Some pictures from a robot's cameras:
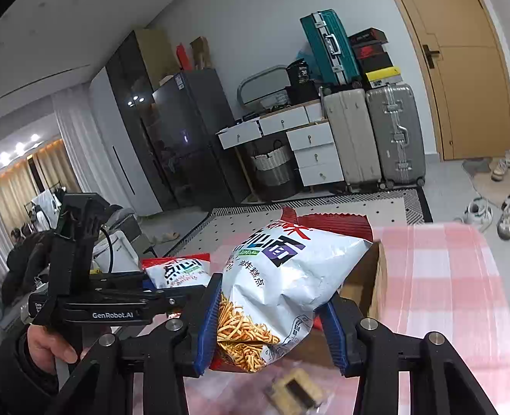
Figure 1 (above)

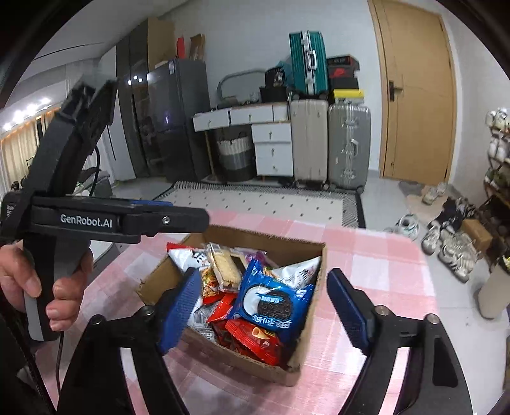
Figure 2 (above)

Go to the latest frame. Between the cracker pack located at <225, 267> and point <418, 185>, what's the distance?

2.28m

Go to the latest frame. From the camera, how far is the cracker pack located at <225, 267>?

0.22m

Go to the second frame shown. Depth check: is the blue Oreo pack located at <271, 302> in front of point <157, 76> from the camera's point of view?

yes

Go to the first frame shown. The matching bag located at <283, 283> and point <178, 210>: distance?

2.90m

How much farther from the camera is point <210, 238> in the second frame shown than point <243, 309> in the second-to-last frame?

0.20m

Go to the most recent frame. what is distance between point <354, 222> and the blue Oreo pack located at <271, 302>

1.20m

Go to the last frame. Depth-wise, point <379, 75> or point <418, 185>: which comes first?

point <379, 75>

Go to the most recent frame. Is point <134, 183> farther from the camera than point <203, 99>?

yes

